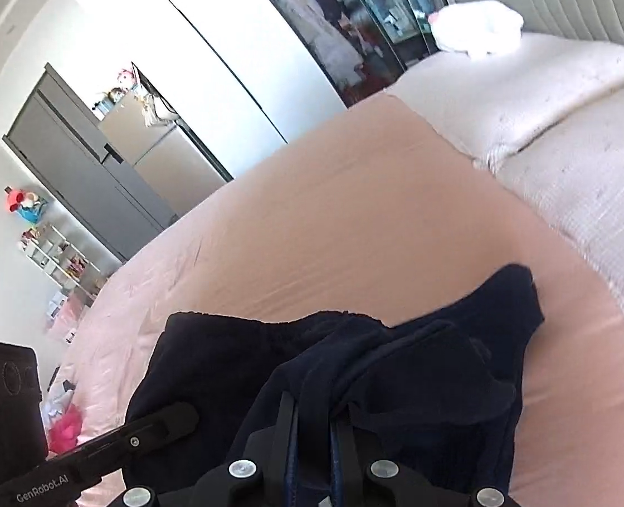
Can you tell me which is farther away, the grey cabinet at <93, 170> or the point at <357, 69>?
The grey cabinet at <93, 170>
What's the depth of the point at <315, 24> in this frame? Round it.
5 feet
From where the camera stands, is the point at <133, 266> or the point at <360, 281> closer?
The point at <360, 281>
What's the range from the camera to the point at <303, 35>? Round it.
5 feet
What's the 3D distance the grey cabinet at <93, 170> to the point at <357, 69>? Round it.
7 feet
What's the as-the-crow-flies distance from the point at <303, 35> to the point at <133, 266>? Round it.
5 feet
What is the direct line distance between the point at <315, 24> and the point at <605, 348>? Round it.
6 feet
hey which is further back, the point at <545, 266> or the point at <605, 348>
The point at <545, 266>
